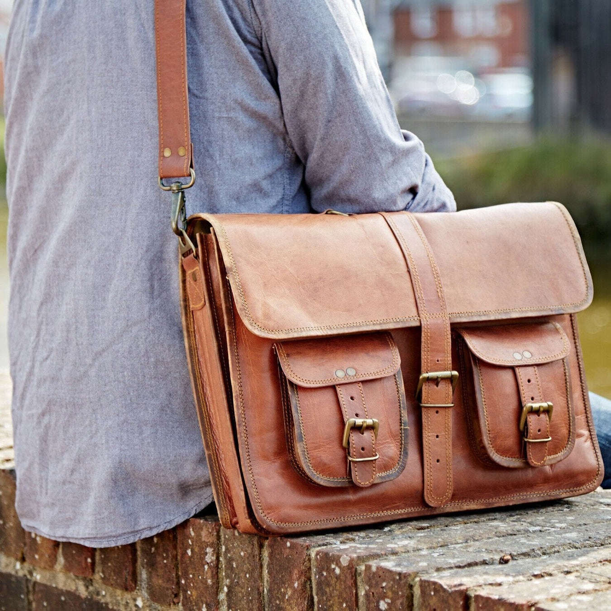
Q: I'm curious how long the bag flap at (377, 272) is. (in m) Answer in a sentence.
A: The estimated length of the bag flap at (377, 272) is 0.38 m.
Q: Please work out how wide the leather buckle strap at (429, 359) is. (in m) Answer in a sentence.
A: A grasp on the leather buckle strap at (429, 359) requires a jaw opening of about 0.03 m.
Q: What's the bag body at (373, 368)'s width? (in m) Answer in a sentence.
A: Width-wise, the bag body at (373, 368) comes in at 0.41 m.
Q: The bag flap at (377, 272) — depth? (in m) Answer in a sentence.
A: The bag flap at (377, 272) sits 1.38 m from the camera.
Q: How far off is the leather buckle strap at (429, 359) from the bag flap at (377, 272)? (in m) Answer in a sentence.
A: The straight-line distance between the bag flap at (377, 272) and the leather buckle strap at (429, 359) is 0.11 m.
